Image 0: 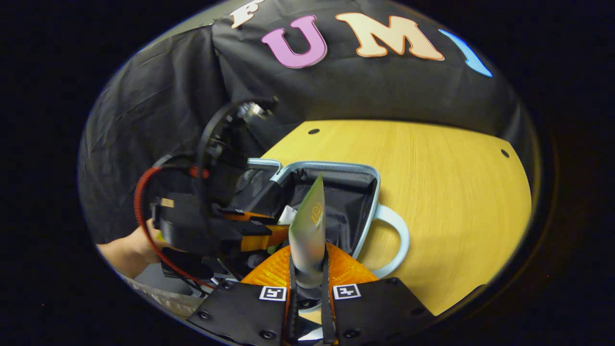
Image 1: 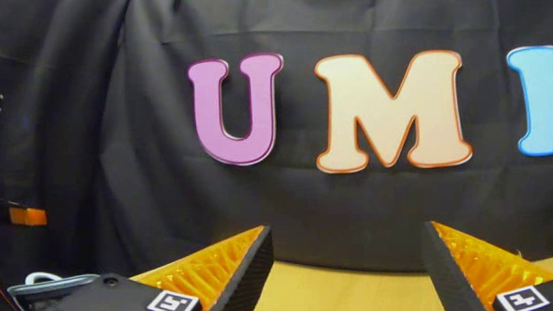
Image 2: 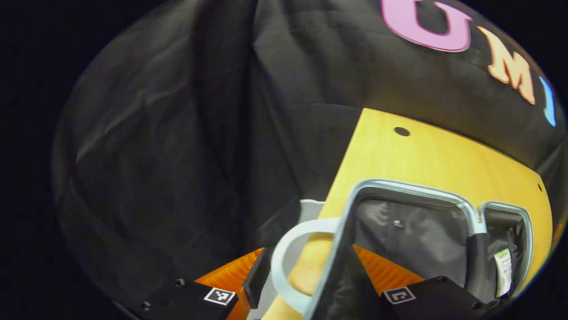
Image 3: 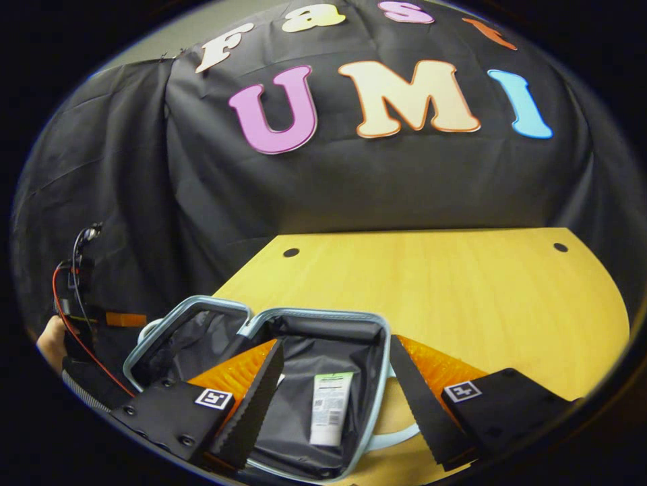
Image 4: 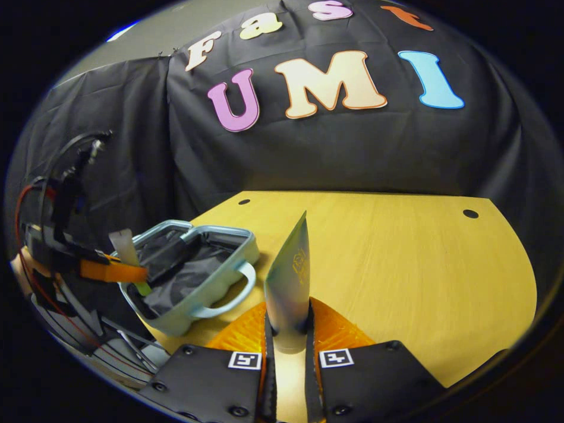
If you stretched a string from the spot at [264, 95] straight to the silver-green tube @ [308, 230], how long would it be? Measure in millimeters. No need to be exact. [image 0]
distance from the spot at [264, 95] to the silver-green tube @ [308, 230] is roughly 831 millimetres
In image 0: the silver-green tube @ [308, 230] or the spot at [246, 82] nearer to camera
Between the spot at [246, 82] and the silver-green tube @ [308, 230], the nearer to the camera turns out to be the silver-green tube @ [308, 230].
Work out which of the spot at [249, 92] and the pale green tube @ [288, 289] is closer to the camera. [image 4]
Of the spot at [249, 92] and the pale green tube @ [288, 289], the camera is closer to the pale green tube @ [288, 289].
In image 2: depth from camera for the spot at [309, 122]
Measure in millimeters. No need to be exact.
The spot at [309, 122] is at a depth of 684 millimetres.
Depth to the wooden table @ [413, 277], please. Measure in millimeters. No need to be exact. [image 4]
The depth of the wooden table @ [413, 277] is 284 millimetres.
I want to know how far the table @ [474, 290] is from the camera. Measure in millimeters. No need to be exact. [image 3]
The estimated depth of the table @ [474, 290] from the camera is 371 millimetres.
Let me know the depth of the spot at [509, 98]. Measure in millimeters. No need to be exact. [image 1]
The depth of the spot at [509, 98] is 535 millimetres.
